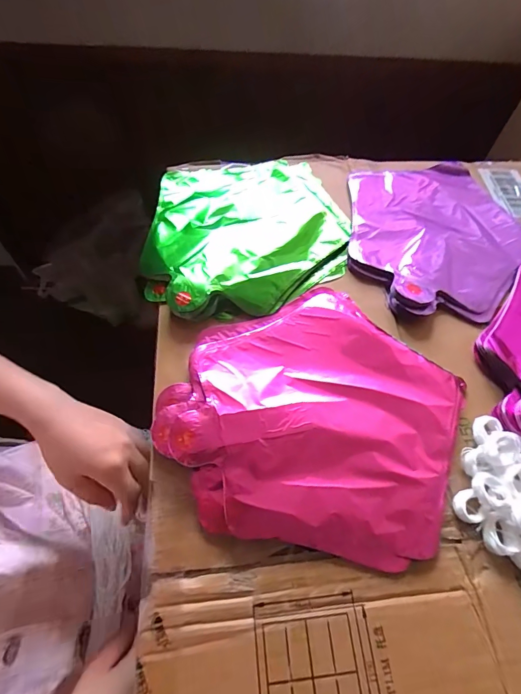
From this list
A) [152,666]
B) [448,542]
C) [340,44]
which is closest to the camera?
[152,666]

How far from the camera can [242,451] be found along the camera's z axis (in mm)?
321

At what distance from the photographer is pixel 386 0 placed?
0.812 m

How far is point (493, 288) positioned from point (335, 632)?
380mm

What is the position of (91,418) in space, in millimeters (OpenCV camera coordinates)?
(-158, 65, 360)

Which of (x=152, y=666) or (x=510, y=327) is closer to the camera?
(x=152, y=666)

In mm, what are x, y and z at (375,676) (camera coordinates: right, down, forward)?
(79, 225, 275)

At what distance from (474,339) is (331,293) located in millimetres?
157

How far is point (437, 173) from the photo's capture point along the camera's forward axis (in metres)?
0.531

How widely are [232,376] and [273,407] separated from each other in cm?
4.8

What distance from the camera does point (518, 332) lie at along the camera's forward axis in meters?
0.403

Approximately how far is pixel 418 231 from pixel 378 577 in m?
0.376

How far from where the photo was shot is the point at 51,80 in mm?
686

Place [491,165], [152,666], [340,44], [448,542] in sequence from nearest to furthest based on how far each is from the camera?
[152,666], [448,542], [491,165], [340,44]

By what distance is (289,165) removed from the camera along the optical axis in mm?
545

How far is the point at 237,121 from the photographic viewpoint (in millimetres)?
893

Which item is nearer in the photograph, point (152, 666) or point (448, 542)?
point (152, 666)

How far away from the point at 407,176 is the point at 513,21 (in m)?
0.812

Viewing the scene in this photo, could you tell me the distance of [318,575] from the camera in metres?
0.300

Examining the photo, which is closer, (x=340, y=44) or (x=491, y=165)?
(x=491, y=165)

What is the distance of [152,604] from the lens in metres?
0.291

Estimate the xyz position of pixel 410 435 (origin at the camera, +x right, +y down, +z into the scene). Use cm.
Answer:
(13.1, 7.6, 33.9)

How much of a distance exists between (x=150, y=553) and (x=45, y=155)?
92.3cm
